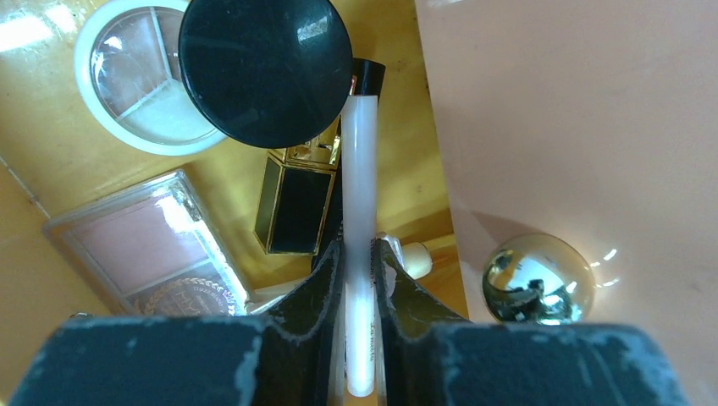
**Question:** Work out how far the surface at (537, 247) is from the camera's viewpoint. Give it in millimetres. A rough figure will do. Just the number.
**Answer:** 77

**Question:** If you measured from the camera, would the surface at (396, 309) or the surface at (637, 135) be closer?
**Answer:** surface at (637, 135)

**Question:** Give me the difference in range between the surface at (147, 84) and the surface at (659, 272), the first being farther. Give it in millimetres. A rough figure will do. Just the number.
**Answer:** 51

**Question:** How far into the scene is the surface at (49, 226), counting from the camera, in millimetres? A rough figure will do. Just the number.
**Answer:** 119

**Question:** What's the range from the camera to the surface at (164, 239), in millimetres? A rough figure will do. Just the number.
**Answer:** 133

